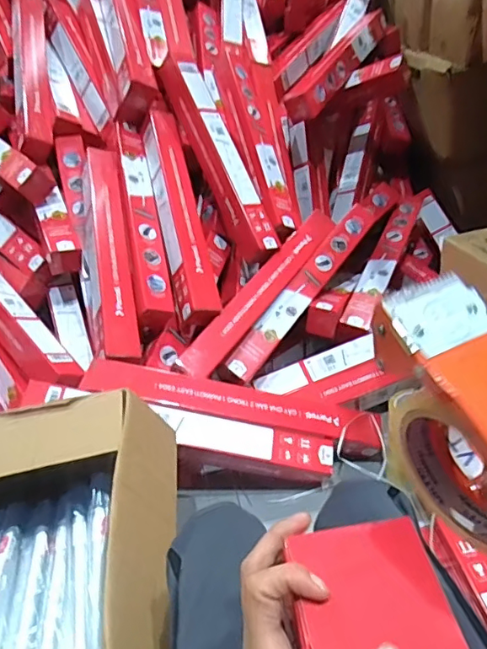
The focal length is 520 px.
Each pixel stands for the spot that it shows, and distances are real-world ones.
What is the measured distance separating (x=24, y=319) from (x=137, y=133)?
71.9 cm

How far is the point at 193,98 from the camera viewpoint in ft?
5.095

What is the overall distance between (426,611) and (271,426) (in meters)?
0.941

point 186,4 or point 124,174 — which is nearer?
point 124,174

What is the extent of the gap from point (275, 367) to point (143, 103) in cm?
93.4

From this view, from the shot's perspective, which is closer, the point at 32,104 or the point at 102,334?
the point at 102,334

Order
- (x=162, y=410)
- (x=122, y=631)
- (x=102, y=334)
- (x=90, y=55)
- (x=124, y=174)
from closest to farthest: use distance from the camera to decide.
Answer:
(x=122, y=631)
(x=162, y=410)
(x=102, y=334)
(x=124, y=174)
(x=90, y=55)

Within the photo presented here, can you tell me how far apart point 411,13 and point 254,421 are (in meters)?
1.831

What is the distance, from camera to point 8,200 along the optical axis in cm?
156.8

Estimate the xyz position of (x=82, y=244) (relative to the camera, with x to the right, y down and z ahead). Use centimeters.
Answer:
(-46.9, -23.3, 151.0)

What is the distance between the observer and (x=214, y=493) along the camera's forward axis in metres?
1.280

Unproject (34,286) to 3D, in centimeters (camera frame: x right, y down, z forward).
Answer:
(-60.3, -10.8, 149.4)

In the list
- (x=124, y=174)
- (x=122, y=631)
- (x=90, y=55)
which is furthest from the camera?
(x=90, y=55)

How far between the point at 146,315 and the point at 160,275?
0.132 meters

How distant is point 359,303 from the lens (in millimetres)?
1495

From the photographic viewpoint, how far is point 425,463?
327 millimetres

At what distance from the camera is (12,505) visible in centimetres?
90.1

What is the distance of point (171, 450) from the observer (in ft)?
3.178

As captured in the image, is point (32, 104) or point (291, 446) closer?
point (291, 446)

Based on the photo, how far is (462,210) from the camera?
7.033ft

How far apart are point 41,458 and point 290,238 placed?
0.935 metres

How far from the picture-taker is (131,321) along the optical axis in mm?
1261

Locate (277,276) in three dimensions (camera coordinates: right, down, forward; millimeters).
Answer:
(97, -136, 1472)
